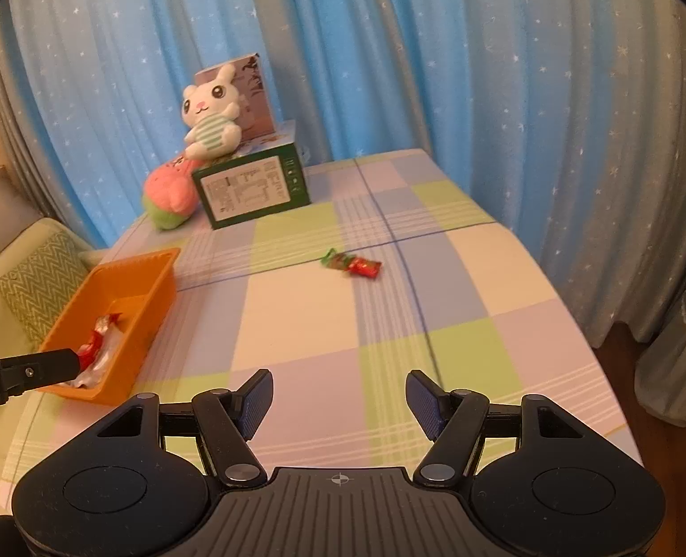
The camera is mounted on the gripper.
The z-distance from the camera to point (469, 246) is 448 millimetres.
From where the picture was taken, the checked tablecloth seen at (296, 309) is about 416 millimetres away.
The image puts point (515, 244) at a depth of 434 millimetres.
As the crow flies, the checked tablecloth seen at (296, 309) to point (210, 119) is 411 millimetres.
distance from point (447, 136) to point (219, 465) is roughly 921 millimetres
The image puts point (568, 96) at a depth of 638 millimetres.
